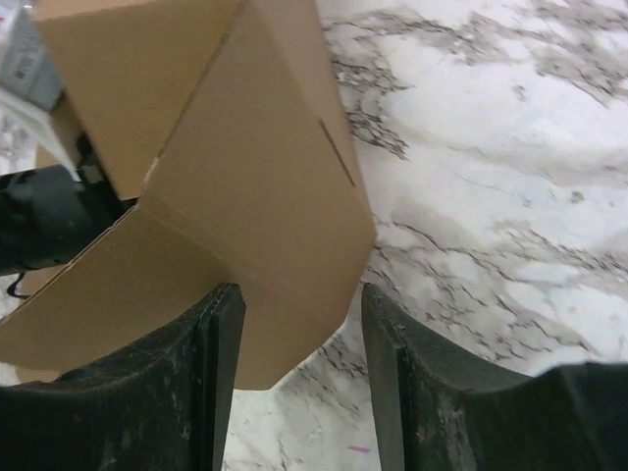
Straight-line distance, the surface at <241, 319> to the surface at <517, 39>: 0.27 m.
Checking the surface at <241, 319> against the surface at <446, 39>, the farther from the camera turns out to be the surface at <446, 39>.
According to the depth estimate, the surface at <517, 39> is 0.29 m from the camera.
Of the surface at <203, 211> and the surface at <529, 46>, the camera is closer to the surface at <203, 211>.
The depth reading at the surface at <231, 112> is 0.13 m.
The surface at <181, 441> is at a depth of 0.08 m.
